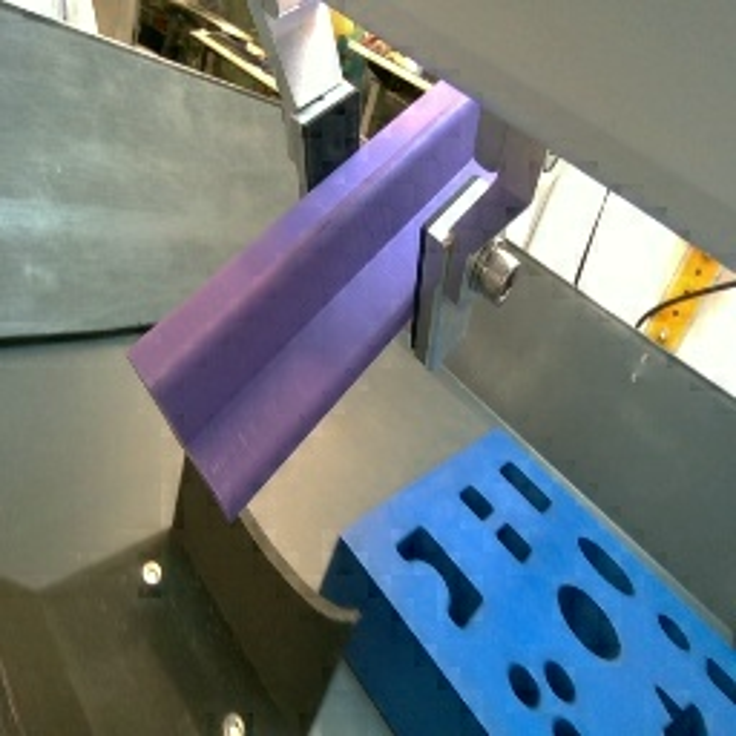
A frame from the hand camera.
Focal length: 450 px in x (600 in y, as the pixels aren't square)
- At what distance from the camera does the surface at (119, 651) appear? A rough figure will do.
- 21 cm from the camera.
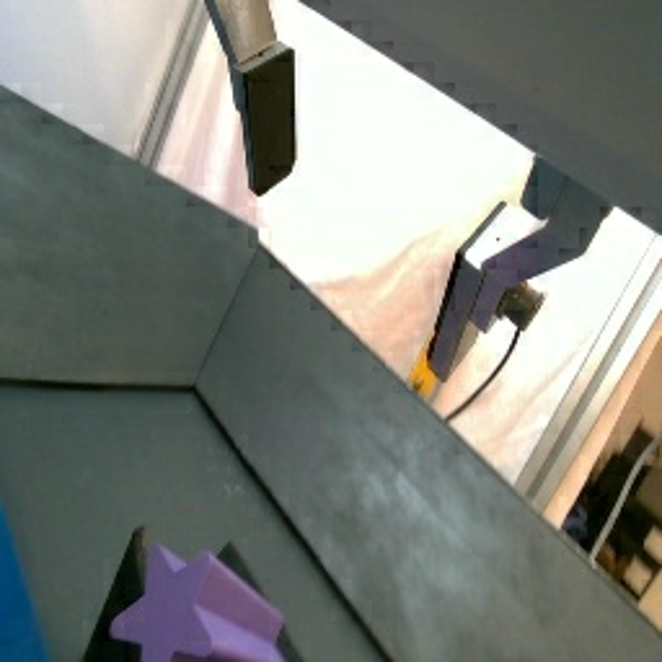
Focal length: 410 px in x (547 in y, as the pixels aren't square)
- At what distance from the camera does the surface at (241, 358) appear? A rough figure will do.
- 55 cm from the camera.
